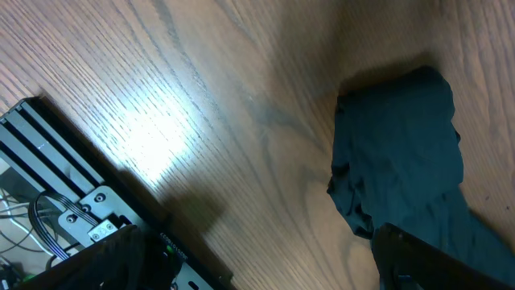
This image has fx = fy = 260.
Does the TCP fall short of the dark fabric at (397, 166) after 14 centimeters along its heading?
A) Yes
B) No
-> A)
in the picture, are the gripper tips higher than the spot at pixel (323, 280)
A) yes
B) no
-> A)
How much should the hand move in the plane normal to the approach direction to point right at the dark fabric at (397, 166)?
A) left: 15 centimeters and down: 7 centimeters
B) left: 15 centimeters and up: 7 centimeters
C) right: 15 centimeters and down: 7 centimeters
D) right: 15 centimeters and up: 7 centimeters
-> C)
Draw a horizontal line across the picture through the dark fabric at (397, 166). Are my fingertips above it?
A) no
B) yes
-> A)
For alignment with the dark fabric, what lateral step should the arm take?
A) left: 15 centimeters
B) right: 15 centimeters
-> B)
